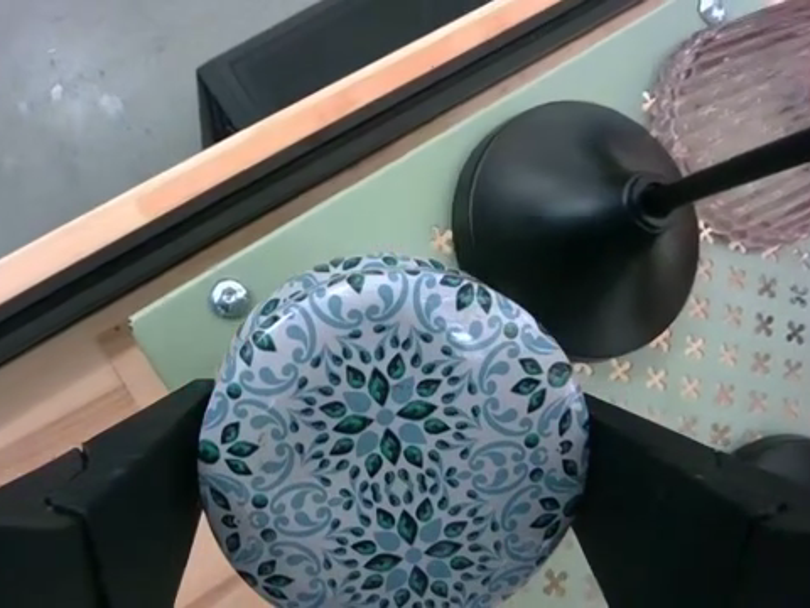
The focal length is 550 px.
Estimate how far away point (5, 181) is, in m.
1.01
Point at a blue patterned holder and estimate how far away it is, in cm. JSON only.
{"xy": [395, 441], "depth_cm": 8.9}
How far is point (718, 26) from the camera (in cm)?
15.6
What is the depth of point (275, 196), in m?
0.26
